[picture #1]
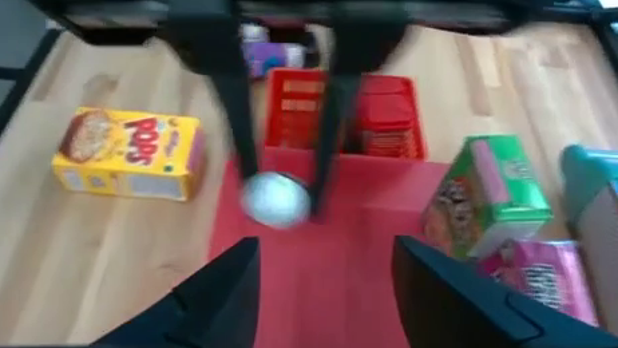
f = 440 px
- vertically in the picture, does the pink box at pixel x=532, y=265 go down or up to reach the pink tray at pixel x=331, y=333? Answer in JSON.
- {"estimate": "down"}
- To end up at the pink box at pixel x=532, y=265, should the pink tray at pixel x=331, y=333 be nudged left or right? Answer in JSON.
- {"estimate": "right"}
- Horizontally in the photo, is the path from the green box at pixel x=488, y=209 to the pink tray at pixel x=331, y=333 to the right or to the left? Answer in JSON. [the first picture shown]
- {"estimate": "left"}
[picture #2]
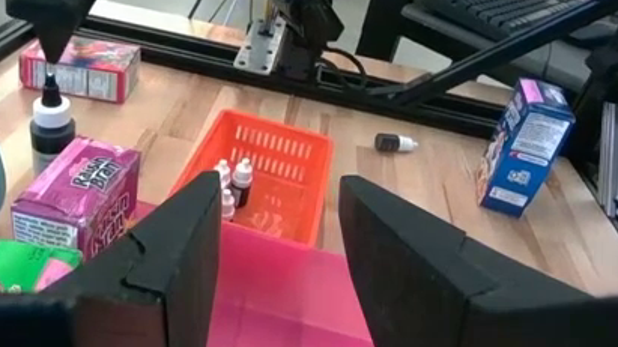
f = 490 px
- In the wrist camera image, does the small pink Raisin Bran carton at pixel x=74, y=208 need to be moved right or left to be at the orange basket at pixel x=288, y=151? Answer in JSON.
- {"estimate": "right"}
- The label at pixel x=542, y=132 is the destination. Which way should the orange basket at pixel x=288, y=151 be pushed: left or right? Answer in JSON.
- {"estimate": "right"}
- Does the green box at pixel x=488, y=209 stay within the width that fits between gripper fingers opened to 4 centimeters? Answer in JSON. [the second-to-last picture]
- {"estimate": false}
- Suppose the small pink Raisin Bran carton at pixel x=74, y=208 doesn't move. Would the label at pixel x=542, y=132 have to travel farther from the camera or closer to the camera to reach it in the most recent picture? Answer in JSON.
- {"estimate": "closer"}
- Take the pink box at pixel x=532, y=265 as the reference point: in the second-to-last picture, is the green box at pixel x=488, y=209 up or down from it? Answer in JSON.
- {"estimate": "up"}
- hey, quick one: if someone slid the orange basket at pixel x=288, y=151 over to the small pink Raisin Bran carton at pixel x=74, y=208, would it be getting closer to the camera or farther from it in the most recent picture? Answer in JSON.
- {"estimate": "closer"}
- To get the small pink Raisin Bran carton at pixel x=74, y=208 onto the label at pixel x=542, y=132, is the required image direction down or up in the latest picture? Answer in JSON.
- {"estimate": "up"}
